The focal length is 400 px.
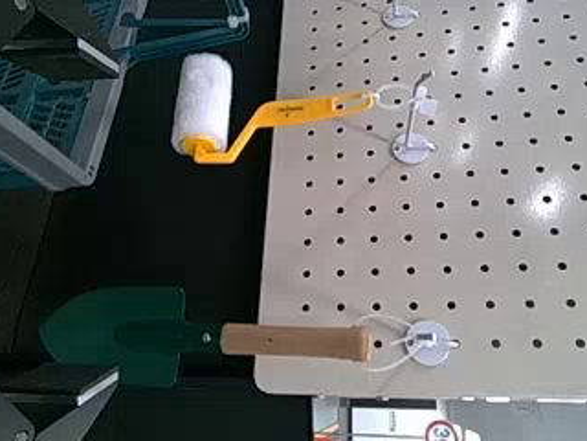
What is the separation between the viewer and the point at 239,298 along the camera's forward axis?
14.29 inches

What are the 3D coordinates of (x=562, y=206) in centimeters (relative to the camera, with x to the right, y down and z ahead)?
(22.1, -1.1, 31.4)

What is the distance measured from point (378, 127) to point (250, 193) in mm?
144

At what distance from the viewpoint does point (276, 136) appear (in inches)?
15.92

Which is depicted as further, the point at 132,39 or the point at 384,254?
the point at 132,39

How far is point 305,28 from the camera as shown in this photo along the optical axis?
0.459 m

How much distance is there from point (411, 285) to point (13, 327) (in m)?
0.386

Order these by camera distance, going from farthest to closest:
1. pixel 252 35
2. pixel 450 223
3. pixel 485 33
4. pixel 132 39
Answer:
pixel 252 35 > pixel 485 33 > pixel 132 39 > pixel 450 223

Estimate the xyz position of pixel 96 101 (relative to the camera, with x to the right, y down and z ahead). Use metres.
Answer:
(-0.158, -0.096, 0.326)

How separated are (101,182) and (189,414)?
268 mm

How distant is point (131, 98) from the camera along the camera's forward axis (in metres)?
0.496

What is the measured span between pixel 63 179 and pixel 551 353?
371mm

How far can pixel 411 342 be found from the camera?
298 millimetres

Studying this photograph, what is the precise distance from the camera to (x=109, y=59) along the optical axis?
0.422ft

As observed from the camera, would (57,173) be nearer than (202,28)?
Yes

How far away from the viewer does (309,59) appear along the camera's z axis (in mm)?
438

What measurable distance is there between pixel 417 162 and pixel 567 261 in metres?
0.144

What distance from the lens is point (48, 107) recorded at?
339 mm

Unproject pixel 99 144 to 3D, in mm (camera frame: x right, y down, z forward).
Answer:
(-149, -59, 313)

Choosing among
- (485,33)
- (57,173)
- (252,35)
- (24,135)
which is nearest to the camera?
(24,135)

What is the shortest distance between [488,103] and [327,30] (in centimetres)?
19.9

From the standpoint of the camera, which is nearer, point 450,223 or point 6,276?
point 450,223

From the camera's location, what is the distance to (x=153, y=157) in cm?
45.3
